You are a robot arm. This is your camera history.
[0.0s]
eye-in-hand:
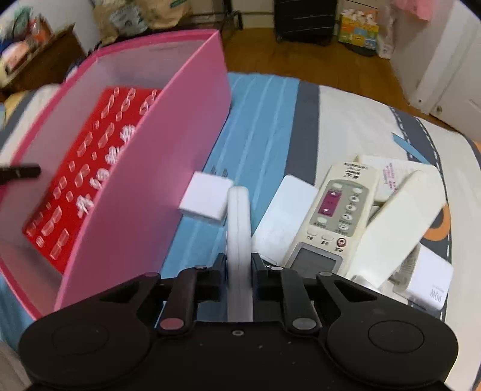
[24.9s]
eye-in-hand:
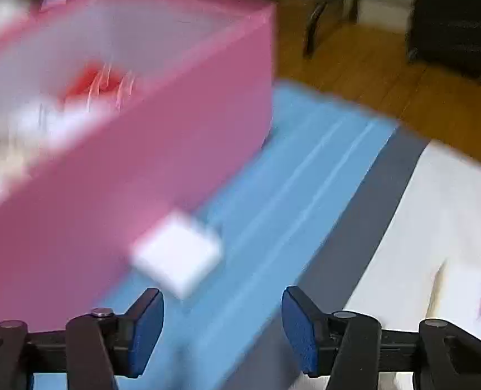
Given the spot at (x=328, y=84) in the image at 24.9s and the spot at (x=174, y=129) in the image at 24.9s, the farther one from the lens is the spot at (x=328, y=84) in the image at 24.9s.
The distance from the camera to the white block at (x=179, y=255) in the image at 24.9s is 240 millimetres.
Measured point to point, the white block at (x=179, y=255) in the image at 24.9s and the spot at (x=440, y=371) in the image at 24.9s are 188 millimetres apart.
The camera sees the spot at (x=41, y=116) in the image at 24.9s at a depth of 342 millimetres.
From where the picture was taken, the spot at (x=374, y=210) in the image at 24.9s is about 277 millimetres away.
